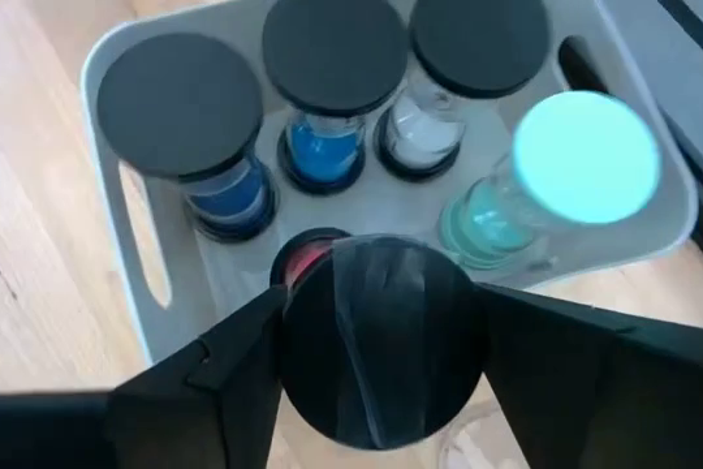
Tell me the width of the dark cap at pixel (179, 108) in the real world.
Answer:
0.046 m.
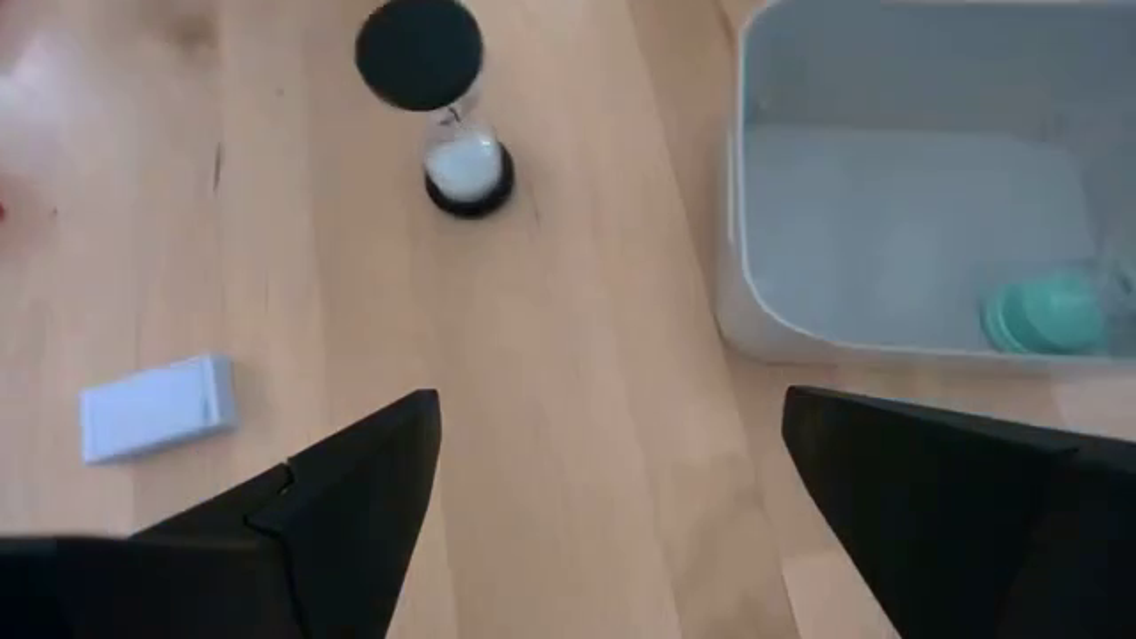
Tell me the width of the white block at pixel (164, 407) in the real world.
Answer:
0.037 m.
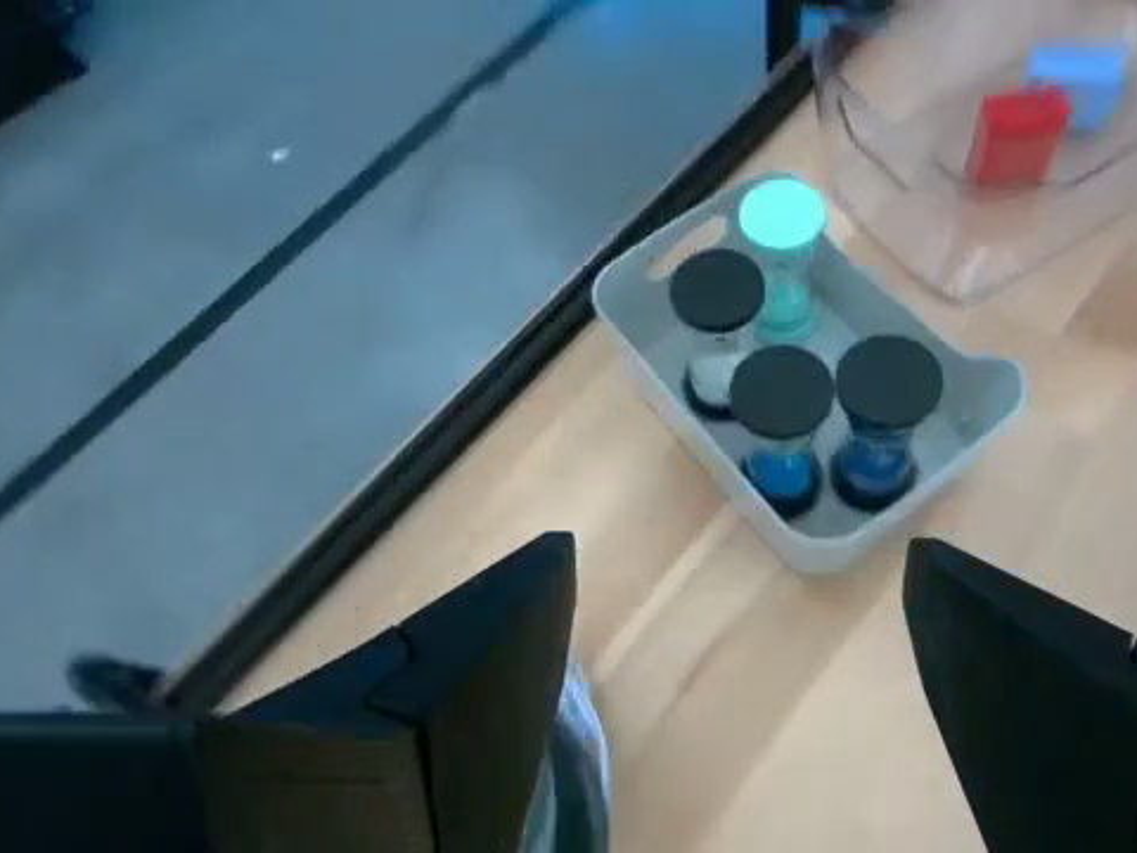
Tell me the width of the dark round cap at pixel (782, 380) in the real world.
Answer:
0.045 m.
